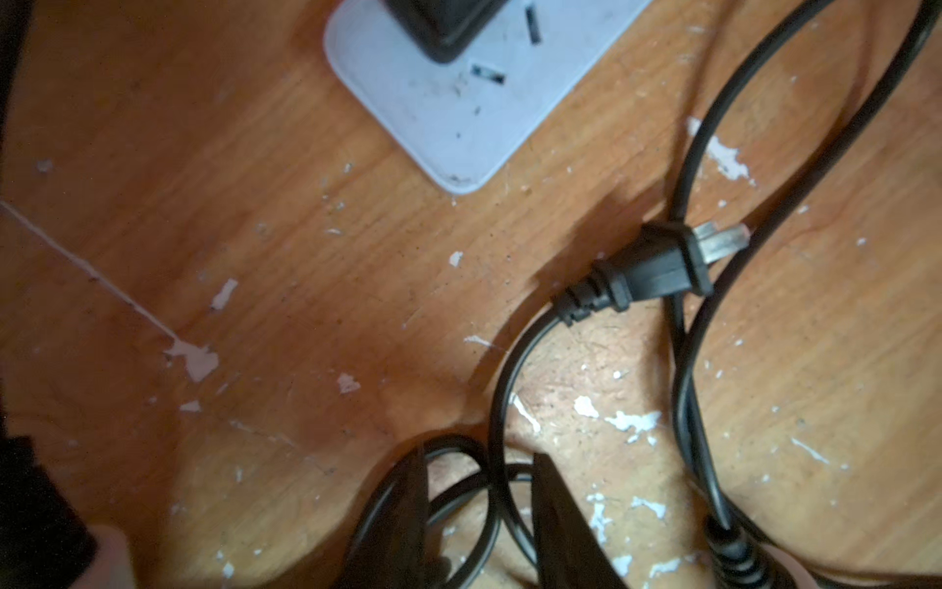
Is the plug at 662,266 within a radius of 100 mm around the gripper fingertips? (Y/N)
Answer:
Y
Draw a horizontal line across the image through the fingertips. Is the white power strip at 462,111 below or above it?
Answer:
above
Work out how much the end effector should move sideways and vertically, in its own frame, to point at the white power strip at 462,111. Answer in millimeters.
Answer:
left 4 mm, then up 87 mm
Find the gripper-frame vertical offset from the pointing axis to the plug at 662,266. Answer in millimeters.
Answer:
up 50 mm
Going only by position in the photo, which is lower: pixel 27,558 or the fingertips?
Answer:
pixel 27,558
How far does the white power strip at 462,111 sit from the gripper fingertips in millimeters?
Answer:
97 mm
